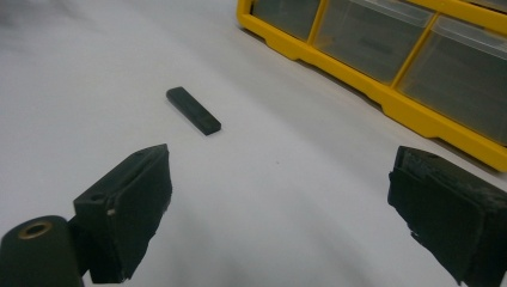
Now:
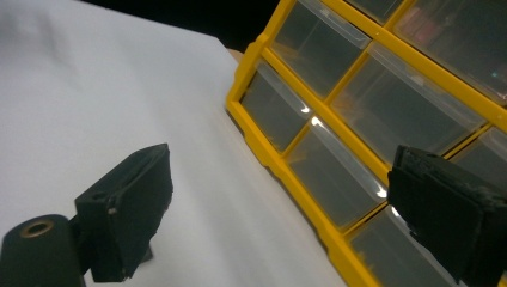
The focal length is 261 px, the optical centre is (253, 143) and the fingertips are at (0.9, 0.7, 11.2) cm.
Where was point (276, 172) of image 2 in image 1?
[309, 58]
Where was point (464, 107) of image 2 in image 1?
out of view
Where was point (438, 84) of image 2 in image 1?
out of view
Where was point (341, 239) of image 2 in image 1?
[392, 90]
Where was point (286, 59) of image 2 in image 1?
out of view
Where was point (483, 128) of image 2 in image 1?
out of view
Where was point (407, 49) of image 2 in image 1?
out of view
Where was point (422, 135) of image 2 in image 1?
out of view
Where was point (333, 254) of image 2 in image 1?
[387, 107]
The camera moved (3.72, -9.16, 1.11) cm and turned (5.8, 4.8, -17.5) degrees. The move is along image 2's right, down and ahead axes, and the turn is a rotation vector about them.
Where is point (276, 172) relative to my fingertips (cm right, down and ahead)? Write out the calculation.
Same point in image 1: (309, 58)
Lens distortion: small
With the camera's turn undone = (309, 58) rotated by (-5.8, -4.8, 17.5) degrees = (304, 104)
Parallax in y = 104 - 172 = -68 px
Pixels from centre = 104 - 143 = -39 px
Depth = (focal length * move down - pixels from centre * move ahead) / parallax = (261 * (-9.16) - (-39) * 1.11) / (-68) = (-2390.76 - (-43.29)) / (-68) = -2347.47 / (-68) = 34.5 cm
Right of the camera: about 3.2 cm
Down from the camera: about 3.9 cm
Offset = (right, down, depth) - fingertips = (3.2, 3.9, 34.5) - (0.9, 0.7, 11.2) = (2.3, 3.2, 23.3) cm
Would closing now pinch that exact spot? no
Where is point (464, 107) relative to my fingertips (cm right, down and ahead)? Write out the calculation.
Same point in image 1: out of view, so can't triangulate
Estimated depth: about 20.8 cm
Right of the camera: about 17.1 cm
Down from the camera: about -2.9 cm
Offset = (right, down, depth) - fingertips = (17.1, -2.9, 20.8) - (0.9, 0.7, 11.2) = (16.2, -3.6, 9.6) cm
Would closing now pinch that exact spot? no
